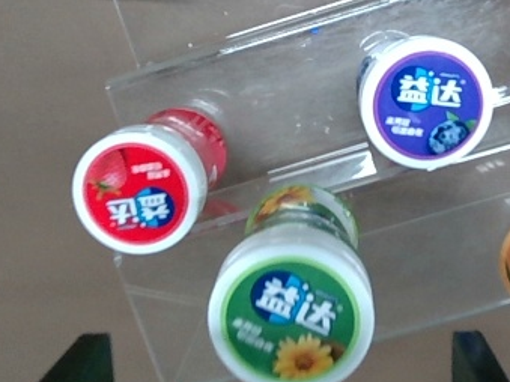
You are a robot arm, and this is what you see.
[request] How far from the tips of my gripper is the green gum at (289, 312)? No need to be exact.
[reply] 0.03 meters
